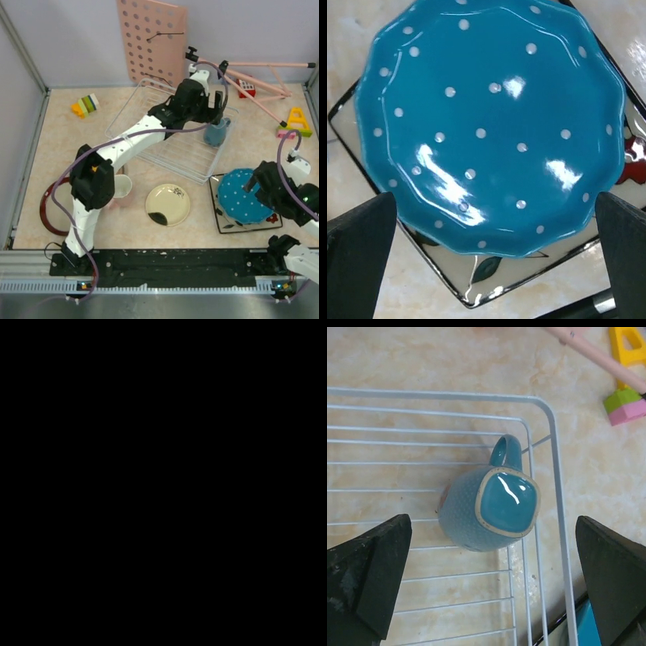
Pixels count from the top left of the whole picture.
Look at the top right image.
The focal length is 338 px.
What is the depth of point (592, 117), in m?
0.227
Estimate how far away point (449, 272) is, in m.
0.290
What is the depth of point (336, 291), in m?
0.093
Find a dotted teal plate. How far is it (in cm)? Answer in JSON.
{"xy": [493, 119], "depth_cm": 24.8}
